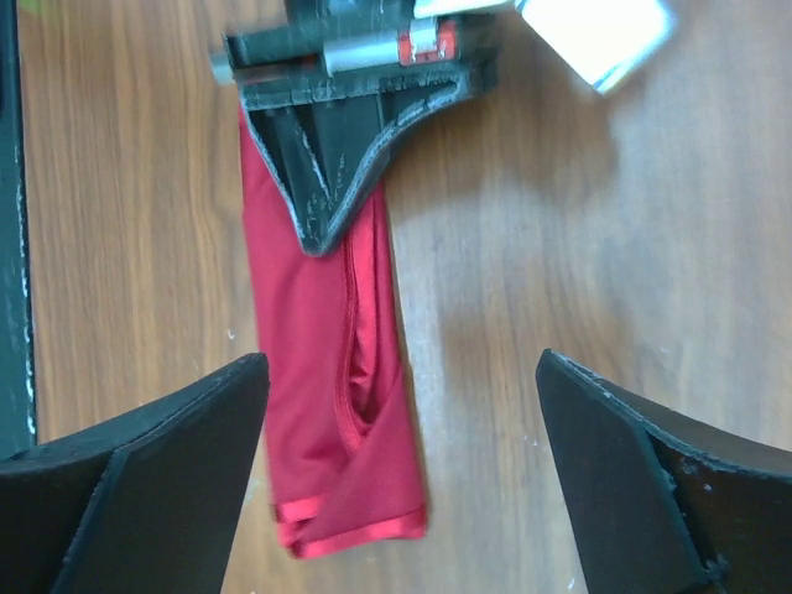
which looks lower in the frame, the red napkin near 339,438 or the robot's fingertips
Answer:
the red napkin near 339,438
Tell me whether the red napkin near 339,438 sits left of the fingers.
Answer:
yep
